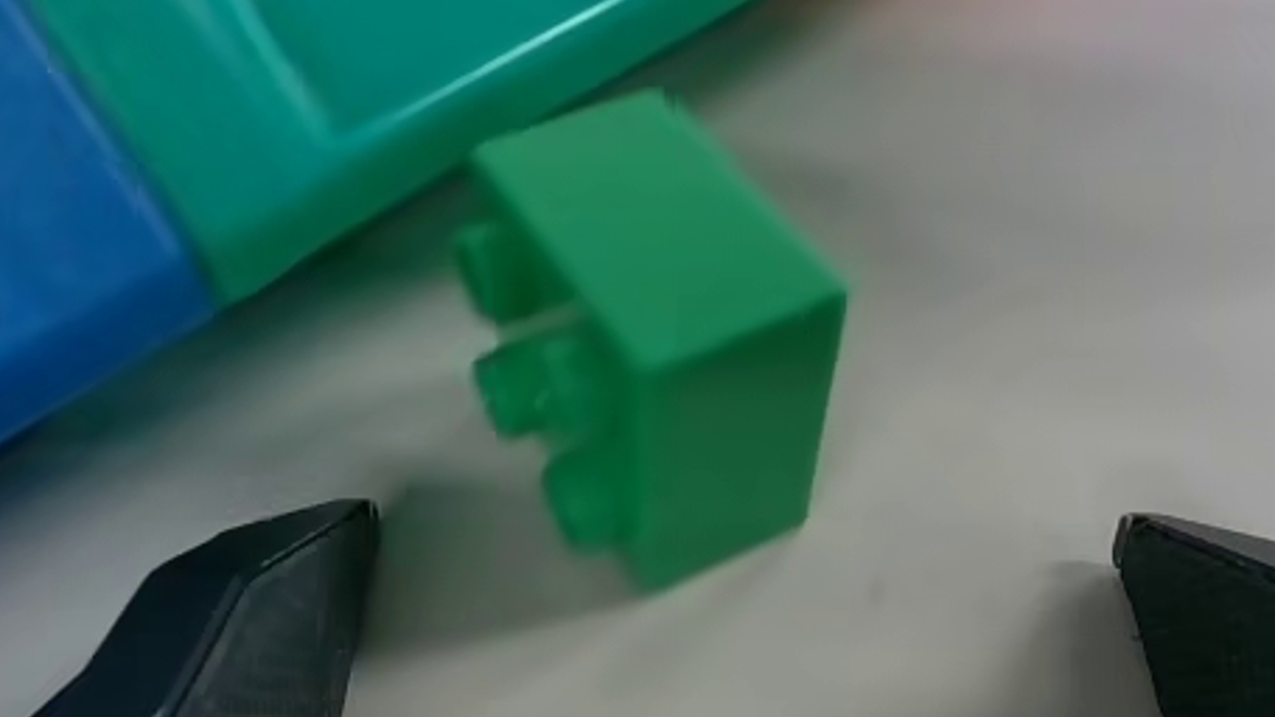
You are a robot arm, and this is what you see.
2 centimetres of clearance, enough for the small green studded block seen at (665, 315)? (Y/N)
N

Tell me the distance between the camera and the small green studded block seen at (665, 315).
Approximately 8.2 centimetres.

